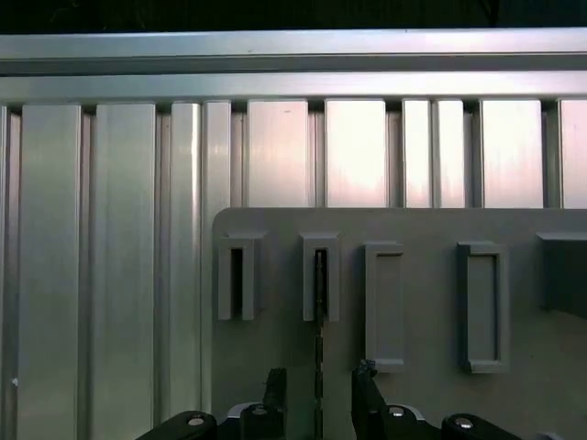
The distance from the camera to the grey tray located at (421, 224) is 6.9 in.
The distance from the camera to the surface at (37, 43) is 7.3 in.
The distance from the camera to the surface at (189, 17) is 38.2 in.
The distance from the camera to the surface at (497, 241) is 6.9 in.
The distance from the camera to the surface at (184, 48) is 7.3 in.
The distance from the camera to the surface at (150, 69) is 7.3 in.
